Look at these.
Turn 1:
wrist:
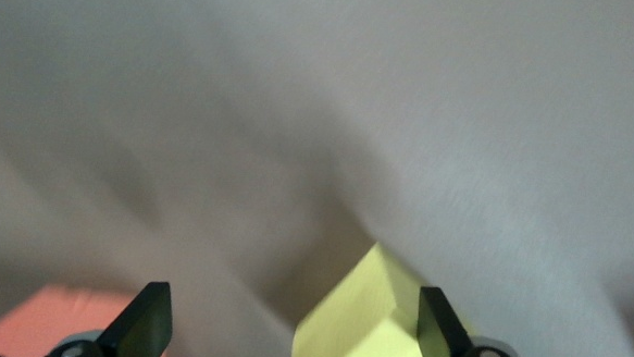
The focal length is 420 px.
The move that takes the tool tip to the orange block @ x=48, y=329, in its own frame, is 111 mm left, 20 mm down and 19 mm forward.
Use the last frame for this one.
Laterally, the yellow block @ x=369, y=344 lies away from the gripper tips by 26 mm right.
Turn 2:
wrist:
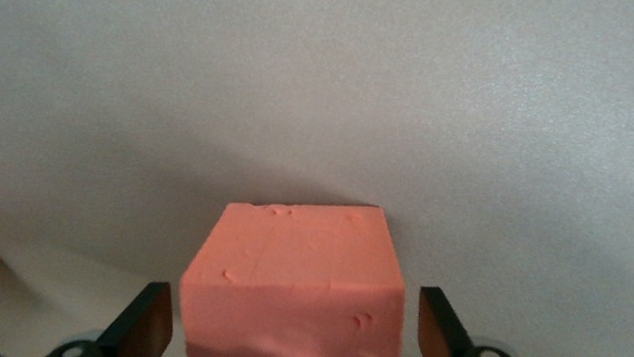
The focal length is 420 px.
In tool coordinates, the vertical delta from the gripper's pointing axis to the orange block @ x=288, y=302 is 25 mm up.
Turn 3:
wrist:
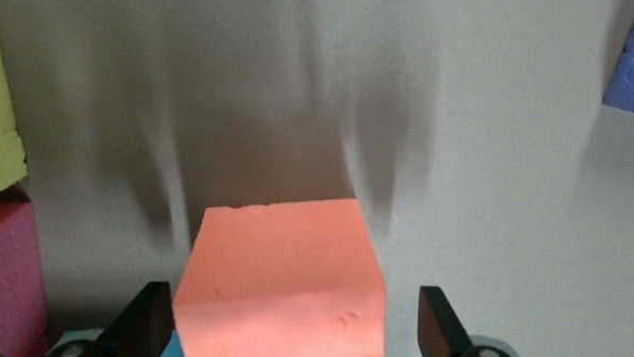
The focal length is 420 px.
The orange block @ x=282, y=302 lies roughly 53 mm from the fingertips.
